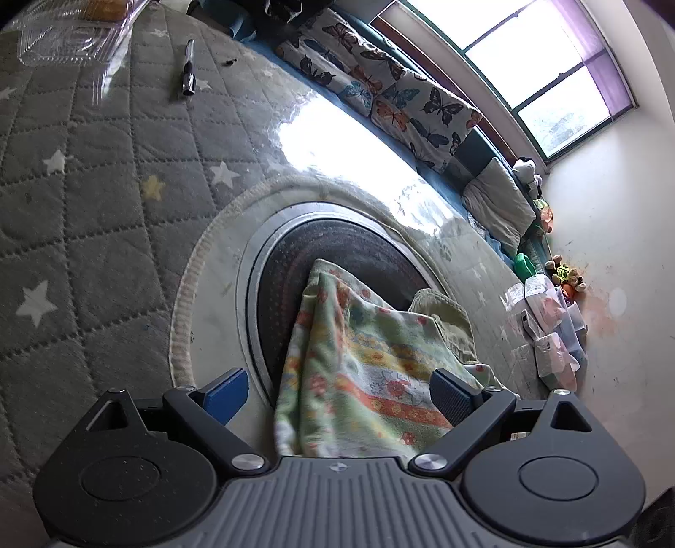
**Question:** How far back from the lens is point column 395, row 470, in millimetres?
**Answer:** 59mm

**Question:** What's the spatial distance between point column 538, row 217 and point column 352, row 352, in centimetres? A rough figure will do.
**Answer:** 250cm

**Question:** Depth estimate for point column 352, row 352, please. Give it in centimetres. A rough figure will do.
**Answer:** 21cm

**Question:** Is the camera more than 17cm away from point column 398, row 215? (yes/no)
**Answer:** Yes

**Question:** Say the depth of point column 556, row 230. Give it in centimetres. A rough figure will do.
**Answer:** 213cm

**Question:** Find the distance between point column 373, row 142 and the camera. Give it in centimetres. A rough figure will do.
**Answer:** 44cm

